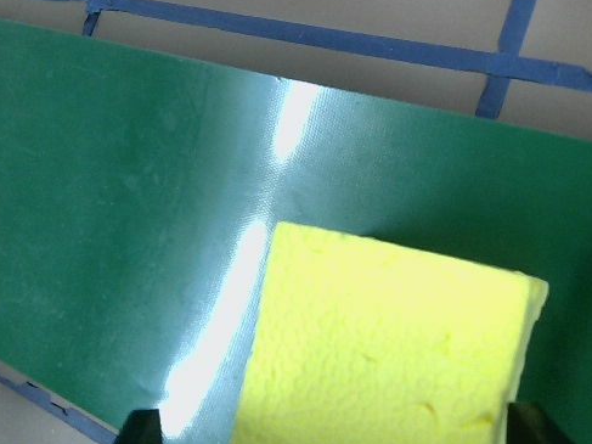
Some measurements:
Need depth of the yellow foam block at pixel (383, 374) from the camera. Approximately 13.7 cm.
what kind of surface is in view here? a shiny green surface, with a pale floor or tabletop marked with blue lines beyond it.
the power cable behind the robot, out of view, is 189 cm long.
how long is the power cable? 189 cm
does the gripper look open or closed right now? it looks open
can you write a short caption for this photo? a bright yellow block seen up close by a robot's wrist camera.
